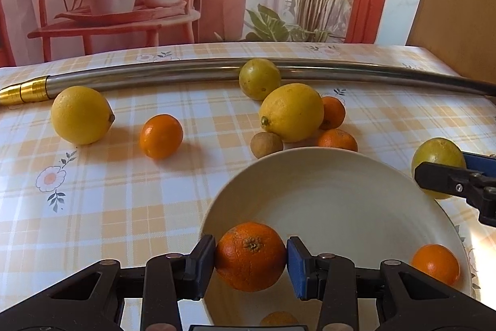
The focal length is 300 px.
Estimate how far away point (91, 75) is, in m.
0.311
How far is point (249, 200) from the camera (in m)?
0.217
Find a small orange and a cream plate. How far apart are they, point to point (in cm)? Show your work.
Small orange: pixel (162, 134), depth ≈ 24.2 cm
Cream plate: pixel (351, 206), depth ≈ 23.5 cm
Gap in the image plane ≈ 16.7 cm
Depth gap = 24.2 - 23.5 = 0.7 cm
Distance = sqrt(gap in the image plane^2 + depth gap^2) = sqrt(16.7^2 + 0.7^2) = 16.7 cm
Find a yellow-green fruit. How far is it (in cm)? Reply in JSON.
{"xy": [81, 114], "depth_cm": 23.2}
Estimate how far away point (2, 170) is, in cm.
22.8
